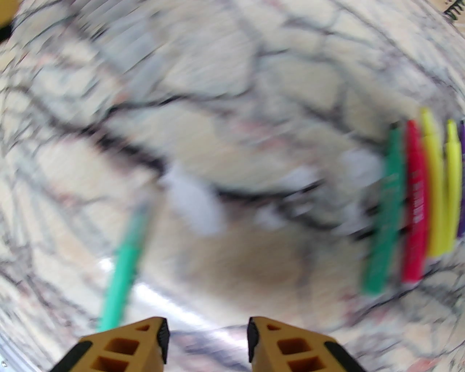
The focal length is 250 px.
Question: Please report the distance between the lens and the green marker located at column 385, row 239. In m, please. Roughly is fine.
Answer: 0.12 meters

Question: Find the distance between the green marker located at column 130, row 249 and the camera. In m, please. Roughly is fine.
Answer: 0.14 meters

